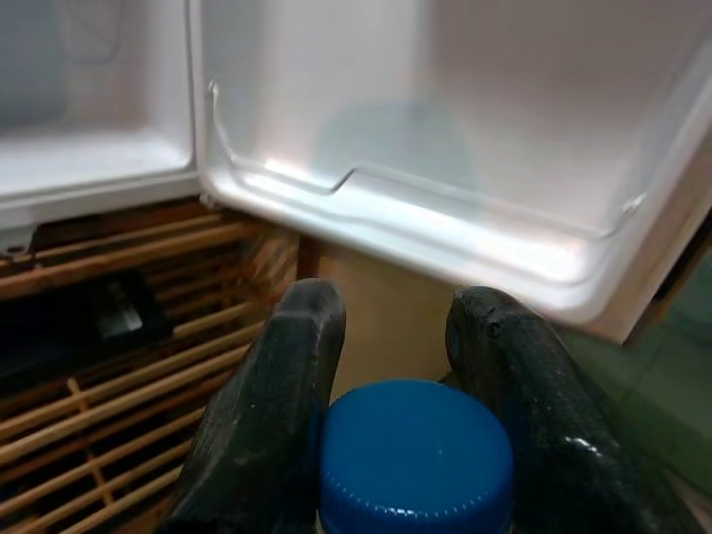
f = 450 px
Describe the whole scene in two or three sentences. Two dark gripper fingers hold something with a round, ridged blue top. Behind them is a white-lined compartment with its door swung open, above a structure of brown wooden-looking slats. A greenish floor is partly visible on the right.
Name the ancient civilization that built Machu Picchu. Machu Picchu was built by the Inca civilization.
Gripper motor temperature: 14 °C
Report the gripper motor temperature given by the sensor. 14 °C
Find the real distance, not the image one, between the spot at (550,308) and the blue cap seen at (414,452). roughly 20.4cm
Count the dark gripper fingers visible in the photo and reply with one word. Two
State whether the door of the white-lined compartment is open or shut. It is open.
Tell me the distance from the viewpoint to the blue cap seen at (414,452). roughly 6.3cm
